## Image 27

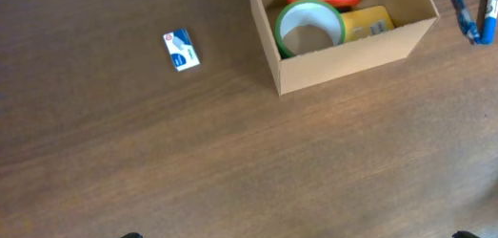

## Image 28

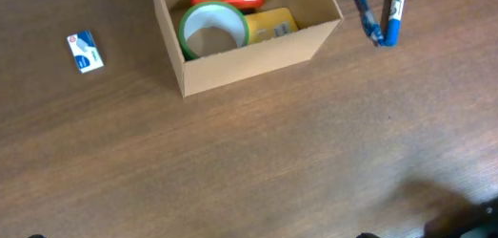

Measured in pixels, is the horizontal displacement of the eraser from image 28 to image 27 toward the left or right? right
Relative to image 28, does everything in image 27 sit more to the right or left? right
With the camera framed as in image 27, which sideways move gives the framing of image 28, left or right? right
